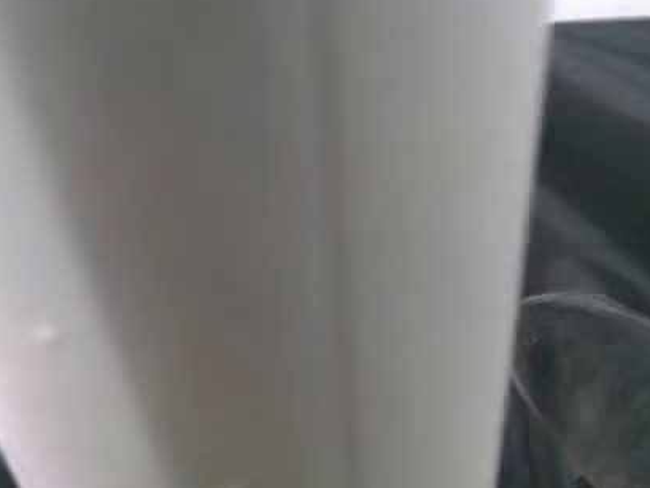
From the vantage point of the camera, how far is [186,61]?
0.042 metres

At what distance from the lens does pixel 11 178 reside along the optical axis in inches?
2.29

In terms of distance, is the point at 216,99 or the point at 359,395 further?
the point at 359,395

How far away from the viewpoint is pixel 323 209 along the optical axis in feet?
0.174

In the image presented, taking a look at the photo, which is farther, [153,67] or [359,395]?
[359,395]

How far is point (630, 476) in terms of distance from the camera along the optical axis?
6.9cm

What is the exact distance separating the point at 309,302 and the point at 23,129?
30mm

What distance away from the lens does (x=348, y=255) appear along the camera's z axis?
59 millimetres

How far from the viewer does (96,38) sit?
0.046 m

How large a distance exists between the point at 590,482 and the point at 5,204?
6.7 centimetres

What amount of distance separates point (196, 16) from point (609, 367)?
0.184ft

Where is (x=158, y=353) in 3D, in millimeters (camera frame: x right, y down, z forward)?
(-14, 9, 53)

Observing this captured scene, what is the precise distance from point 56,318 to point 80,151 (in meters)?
0.017

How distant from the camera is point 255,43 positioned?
0.148ft

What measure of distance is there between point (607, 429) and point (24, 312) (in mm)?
61

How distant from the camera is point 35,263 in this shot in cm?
4.8

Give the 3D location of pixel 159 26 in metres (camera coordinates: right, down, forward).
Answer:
(-0.011, -0.015, 0.043)

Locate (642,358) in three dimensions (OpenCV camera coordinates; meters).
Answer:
(0.033, 0.012, 0.069)

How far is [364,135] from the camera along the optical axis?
6.6 cm
